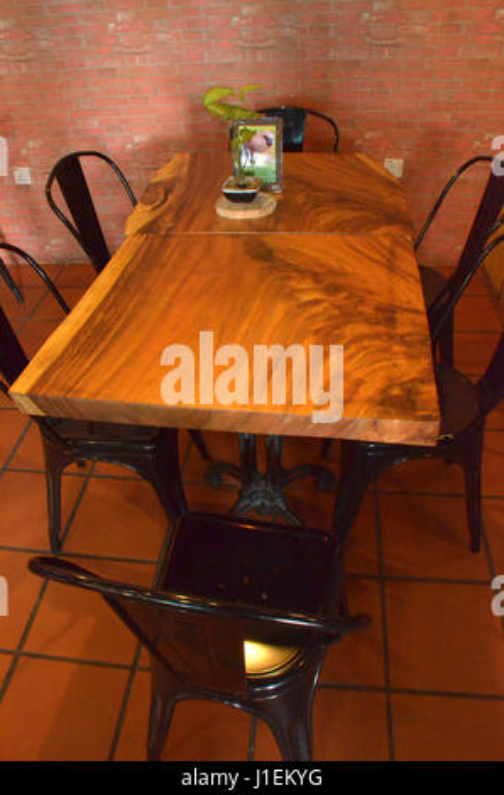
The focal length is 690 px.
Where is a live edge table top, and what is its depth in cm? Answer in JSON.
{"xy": [251, 305], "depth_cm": 121.4}
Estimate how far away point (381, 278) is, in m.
1.26
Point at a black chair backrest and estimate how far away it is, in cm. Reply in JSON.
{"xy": [198, 616], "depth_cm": 80.1}
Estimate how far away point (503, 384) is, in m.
1.30
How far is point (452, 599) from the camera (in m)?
1.43
